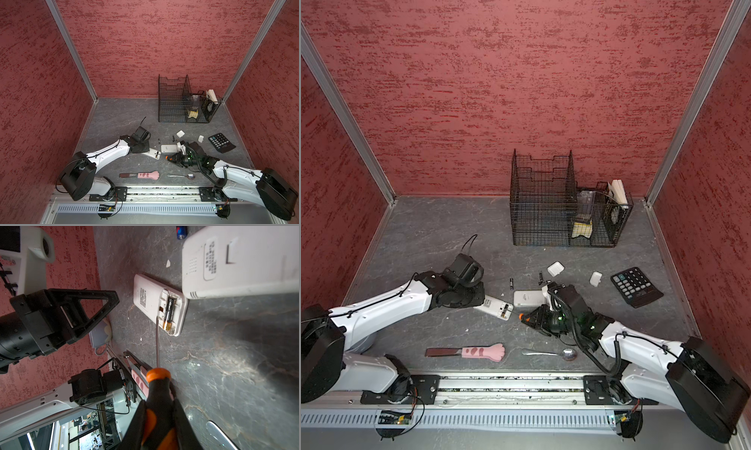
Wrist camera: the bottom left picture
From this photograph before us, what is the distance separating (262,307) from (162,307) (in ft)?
0.35

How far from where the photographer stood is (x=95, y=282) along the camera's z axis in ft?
2.07

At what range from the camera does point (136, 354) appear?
325 mm

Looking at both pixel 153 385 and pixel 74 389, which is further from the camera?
pixel 74 389

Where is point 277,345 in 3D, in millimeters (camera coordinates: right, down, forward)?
(88, 5, 82)

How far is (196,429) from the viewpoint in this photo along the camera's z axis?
0.558ft

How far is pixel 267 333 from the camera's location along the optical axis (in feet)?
0.28

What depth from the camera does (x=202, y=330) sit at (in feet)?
0.44

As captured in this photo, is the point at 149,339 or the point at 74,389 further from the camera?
the point at 74,389

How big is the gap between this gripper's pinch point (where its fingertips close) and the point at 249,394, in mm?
80

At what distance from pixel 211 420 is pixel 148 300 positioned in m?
0.17

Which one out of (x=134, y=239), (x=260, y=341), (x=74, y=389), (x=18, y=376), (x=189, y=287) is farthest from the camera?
(x=18, y=376)

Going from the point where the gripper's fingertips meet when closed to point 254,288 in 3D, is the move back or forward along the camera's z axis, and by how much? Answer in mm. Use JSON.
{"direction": "back", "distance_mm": 20}

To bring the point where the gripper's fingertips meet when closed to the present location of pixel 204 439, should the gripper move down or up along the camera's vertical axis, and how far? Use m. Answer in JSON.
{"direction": "down", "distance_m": 0.075}

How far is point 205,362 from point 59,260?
27.21 inches

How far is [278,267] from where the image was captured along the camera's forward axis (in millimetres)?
63

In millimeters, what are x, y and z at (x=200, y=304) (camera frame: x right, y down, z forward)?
(55, -33, 131)

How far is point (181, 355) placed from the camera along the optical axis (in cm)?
17.3

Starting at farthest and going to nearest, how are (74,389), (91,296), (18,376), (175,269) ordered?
(18,376) → (74,389) → (91,296) → (175,269)

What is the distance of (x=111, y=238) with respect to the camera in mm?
347

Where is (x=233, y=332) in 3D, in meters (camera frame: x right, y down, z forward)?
(0.074, -0.004, 0.106)

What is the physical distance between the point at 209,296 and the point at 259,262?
1.59 inches

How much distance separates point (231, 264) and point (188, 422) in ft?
0.32

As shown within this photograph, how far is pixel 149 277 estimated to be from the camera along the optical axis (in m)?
0.21

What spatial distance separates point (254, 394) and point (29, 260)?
0.916 feet

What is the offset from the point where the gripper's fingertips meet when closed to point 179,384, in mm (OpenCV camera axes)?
(39, 17, 93)

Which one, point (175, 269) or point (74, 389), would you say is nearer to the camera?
point (175, 269)
